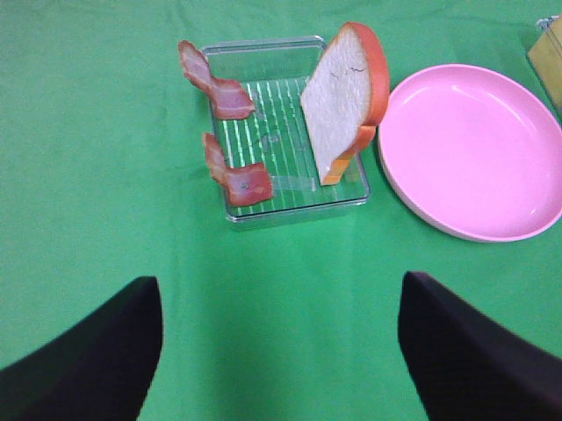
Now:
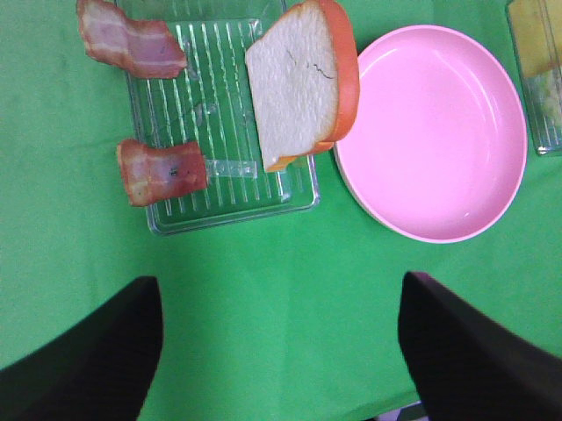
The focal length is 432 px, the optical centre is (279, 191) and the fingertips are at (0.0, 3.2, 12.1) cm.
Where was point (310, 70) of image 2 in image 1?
[348, 75]
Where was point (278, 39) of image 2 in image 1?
[323, 69]
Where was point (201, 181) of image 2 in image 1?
[267, 192]
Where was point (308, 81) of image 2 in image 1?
[348, 83]
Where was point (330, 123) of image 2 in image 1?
[367, 103]
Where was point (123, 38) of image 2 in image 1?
[208, 76]
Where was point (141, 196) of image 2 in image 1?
[219, 177]
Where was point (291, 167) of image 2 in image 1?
[345, 181]
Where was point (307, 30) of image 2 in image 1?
[343, 47]
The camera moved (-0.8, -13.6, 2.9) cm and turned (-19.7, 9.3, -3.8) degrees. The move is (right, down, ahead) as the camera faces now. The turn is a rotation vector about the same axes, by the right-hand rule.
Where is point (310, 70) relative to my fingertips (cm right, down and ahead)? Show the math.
In image 1: (348, 75)
Lens distortion: small
Without the rotation = (348, 75) rotated by (19.7, -9.3, 3.8) degrees = (296, -101)
Shift in y = -101 - 70 = -171 px
Pixels from centre = -101 - 191 = -292 px
Depth = (focal length × move down - pixels from centre × move ahead) / shift = (432 × (-13.6) - (-292) × 2.9) / (-171) = (-5875.2 - (-846.8)) / (-171) = -5028.4 / (-171) = 29.4 cm
Right of the camera = (x - centre x) × depth / focal length = (310 - 279) × 29.4 / 432 = 2.1 cm
Down from the camera = (y - centre y) × depth / focal length = (70 - 191) × 29.4 / 432 = -8.2 cm
From the fingertips = (right, down, depth) - fingertips = (2.1, -8.2, 29.4) - (0.0, 3.2, 12.1) = (2.1, -11.4, 17.3) cm
If I closed now, would that point be between the fingertips? no
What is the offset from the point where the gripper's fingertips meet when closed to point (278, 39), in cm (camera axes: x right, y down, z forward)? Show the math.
In image 1: (323, 69)
Lens distortion: small
Without the rotation = (323, 69) rotated by (19.7, -9.3, 3.8) degrees = (269, -114)
Shift in y = -114 - 39 = -153 px
Pixels from centre = -114 - 191 = -305 px
Depth = (focal length × move down - pixels from centre × move ahead) / shift = (432 × (-13.6) - (-305) × 2.9) / (-153) = (-5875.2 - (-884.5)) / (-153) = -4990.7 / (-153) = 32.6 cm
Right of the camera = (x - centre x) × depth / focal length = (278 - 279) × 32.6 / 432 = -0.1 cm
Down from the camera = (y - centre y) × depth / focal length = (39 - 191) × 32.6 / 432 = -11.5 cm
From the fingertips = (right, down, depth) - fingertips = (-0.1, -11.5, 32.6) - (0.0, 3.2, 12.1) = (-0.1, -14.7, 20.5) cm
If I closed now, would that point be between the fingertips? no
